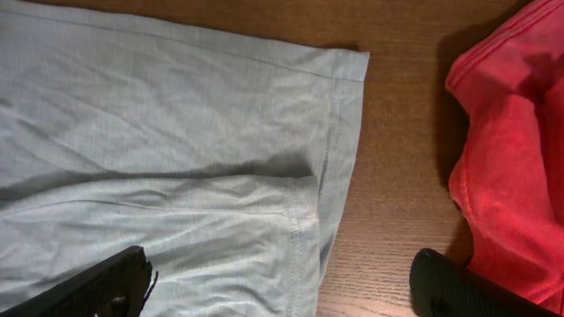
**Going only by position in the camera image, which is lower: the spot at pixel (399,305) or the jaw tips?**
the spot at pixel (399,305)

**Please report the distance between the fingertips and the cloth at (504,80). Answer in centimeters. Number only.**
18.8

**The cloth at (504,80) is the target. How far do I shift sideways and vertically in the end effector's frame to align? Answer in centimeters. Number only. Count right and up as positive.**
14.3, 4.1

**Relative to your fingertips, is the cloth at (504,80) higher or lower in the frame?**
higher

